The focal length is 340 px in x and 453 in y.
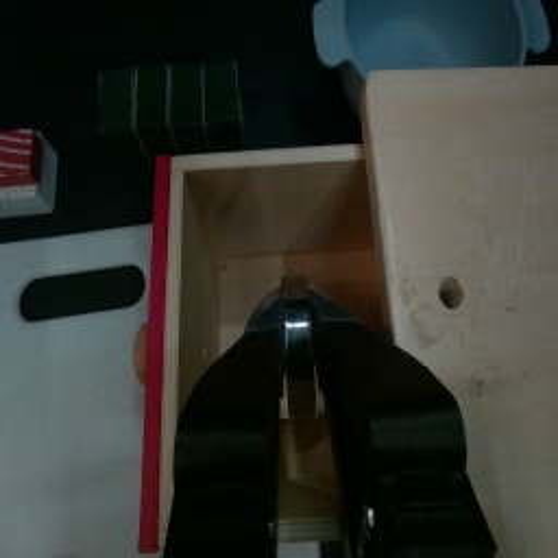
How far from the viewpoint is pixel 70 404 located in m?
0.22

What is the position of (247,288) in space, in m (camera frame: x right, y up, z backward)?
(-0.020, -0.005, -0.227)

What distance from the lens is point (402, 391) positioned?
7.8 cm

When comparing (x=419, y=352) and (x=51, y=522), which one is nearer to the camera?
(x=419, y=352)

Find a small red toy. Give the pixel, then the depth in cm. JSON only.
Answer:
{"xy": [18, 164], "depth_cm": 22.1}

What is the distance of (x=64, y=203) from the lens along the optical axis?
0.25 m

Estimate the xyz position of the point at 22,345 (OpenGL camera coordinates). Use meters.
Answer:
(-0.170, -0.033, -0.226)

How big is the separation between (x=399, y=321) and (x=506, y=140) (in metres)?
0.07

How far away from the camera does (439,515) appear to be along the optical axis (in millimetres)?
66

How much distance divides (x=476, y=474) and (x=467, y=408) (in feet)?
0.05

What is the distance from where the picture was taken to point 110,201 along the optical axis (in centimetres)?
25.1

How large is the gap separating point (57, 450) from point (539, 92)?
0.957 feet

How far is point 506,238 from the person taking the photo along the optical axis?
0.13 metres

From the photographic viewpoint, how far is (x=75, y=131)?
0.26 metres

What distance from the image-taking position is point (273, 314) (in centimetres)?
12.4

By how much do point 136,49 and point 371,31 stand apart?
0.639 feet

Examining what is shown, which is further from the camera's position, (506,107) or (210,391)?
(506,107)
